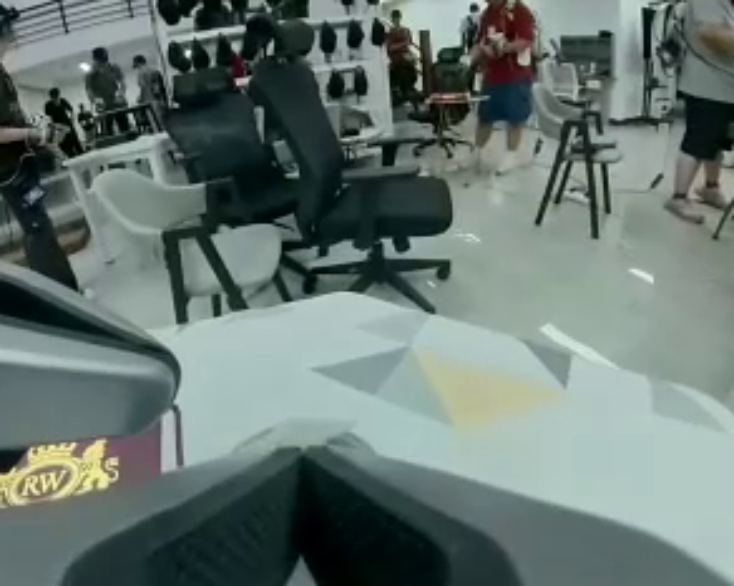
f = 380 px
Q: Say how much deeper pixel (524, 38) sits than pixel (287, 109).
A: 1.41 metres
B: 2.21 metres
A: A: 1.41 metres
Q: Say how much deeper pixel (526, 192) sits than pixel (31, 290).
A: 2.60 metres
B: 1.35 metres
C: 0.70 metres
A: A: 2.60 metres
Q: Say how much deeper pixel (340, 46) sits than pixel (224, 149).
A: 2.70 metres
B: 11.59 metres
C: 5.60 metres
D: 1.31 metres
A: D: 1.31 metres
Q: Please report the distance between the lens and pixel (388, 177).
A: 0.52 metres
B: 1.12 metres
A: B: 1.12 metres
